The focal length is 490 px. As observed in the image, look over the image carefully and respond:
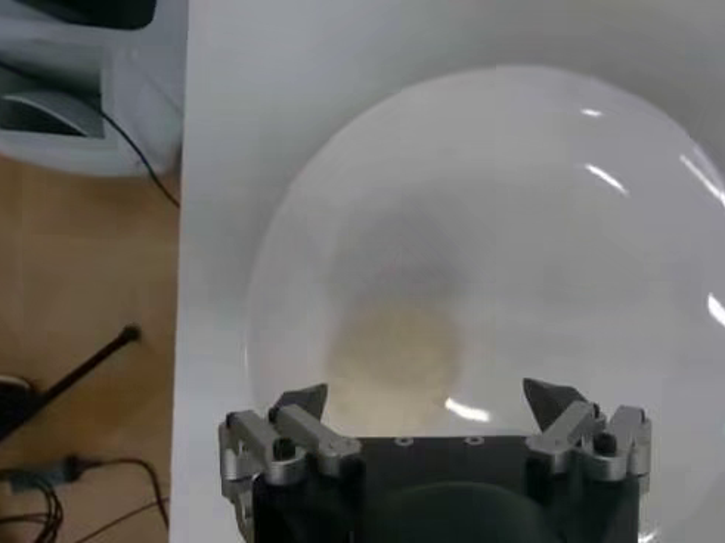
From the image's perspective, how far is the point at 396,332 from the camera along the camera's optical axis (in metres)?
0.300

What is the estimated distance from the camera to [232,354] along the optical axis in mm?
309

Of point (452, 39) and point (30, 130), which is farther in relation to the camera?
point (30, 130)

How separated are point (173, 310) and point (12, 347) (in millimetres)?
353

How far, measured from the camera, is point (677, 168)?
274 millimetres

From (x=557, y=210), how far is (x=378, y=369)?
0.484 feet

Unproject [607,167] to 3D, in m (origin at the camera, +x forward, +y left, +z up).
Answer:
(0.281, -0.147, 0.063)

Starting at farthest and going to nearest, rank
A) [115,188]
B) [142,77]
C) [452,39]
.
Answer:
[115,188] → [142,77] → [452,39]

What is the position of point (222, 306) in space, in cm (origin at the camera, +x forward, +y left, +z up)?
(30.7, 8.5, -2.1)

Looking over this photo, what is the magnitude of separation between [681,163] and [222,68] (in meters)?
0.278

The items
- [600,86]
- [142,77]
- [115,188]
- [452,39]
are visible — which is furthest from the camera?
[115,188]

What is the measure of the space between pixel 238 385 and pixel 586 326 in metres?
0.223

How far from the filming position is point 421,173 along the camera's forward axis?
28.4cm

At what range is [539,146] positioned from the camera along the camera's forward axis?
10.99 inches

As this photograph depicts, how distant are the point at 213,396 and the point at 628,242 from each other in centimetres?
27.6

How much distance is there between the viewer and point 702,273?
28.6cm

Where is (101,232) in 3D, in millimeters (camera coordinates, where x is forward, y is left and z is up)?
(1080, 551, 82)

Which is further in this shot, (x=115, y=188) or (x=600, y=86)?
(x=115, y=188)

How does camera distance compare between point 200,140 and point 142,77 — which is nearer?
point 200,140

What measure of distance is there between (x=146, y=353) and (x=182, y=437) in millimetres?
862

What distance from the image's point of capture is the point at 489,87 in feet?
0.879

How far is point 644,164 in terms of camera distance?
27.7 centimetres

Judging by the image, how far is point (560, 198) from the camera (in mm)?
288
